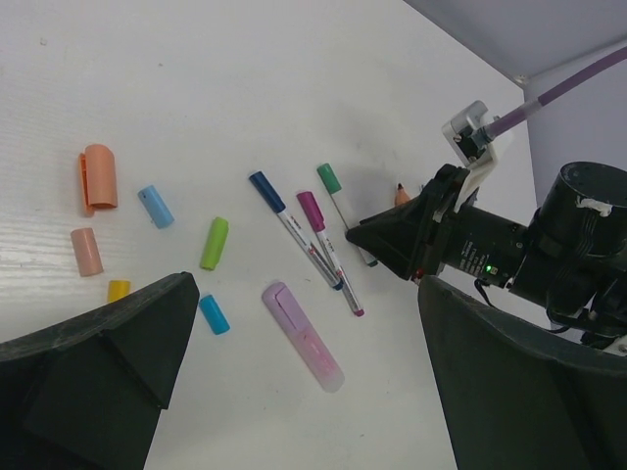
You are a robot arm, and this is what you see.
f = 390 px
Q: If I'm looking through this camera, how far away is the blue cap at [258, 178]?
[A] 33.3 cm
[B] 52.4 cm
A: [A] 33.3 cm
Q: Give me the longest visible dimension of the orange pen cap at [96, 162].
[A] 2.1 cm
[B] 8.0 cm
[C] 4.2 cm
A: [C] 4.2 cm
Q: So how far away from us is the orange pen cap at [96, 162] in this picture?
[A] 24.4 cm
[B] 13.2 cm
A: [A] 24.4 cm
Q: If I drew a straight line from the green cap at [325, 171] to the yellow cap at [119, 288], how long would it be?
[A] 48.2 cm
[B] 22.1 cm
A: [B] 22.1 cm
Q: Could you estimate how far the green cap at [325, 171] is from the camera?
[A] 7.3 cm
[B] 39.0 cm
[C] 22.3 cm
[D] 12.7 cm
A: [B] 39.0 cm
